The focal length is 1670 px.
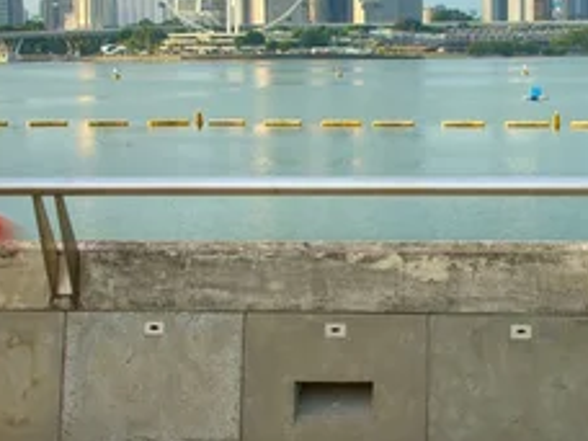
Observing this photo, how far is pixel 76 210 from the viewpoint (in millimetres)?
26640

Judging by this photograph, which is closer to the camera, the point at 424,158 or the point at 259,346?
the point at 259,346

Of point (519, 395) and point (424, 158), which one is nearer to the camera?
point (519, 395)

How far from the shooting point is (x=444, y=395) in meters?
6.84

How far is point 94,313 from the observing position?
7192mm

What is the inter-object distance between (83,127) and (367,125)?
13.5m

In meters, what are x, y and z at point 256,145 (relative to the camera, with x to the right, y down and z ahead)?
(-1.44, -2.90, 64.71)

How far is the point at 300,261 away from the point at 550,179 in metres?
1.12

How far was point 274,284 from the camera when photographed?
7.14m

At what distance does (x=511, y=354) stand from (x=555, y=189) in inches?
28.0

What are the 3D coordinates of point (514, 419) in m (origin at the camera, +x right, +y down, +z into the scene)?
(0.90, 0.81, 6.77)

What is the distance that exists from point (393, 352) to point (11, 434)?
1.64m

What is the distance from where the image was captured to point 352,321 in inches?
276

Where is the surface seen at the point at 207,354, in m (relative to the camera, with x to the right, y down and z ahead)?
(-0.37, 0.57, 7.08)

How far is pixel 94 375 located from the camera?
23.3 ft

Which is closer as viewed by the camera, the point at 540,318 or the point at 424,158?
the point at 540,318

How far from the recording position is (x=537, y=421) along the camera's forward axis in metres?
6.74

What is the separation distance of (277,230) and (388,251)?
14.0 m

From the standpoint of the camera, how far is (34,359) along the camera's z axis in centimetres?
715

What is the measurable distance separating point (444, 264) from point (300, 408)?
33.9 inches

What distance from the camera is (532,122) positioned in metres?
78.3
